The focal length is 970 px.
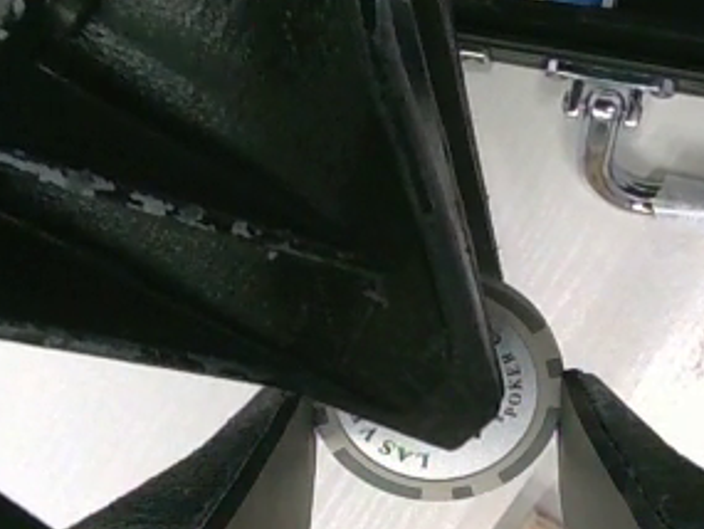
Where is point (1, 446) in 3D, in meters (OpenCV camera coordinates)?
(-0.110, 0.057, 0.314)

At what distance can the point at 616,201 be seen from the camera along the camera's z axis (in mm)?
266

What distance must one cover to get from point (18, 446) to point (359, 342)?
22.1 centimetres

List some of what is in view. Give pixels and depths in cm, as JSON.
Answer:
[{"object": "poker chip", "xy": [443, 468], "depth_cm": 15.1}]

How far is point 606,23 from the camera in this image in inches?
9.22

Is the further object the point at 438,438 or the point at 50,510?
the point at 50,510

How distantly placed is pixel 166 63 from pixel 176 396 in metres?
0.215

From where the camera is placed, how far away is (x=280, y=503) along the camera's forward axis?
0.329 ft

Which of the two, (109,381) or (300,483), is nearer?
(300,483)

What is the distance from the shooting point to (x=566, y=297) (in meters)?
0.278

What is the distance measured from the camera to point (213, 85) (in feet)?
0.329

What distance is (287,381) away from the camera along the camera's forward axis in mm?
128

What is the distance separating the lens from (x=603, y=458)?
0.336 ft

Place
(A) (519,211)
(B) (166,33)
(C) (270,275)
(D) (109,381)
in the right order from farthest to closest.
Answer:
1. (D) (109,381)
2. (A) (519,211)
3. (C) (270,275)
4. (B) (166,33)

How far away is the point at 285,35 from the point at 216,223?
2.4 cm

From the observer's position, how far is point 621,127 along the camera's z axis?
249 mm

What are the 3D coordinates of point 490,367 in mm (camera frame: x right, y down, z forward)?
(19, 14, 130)
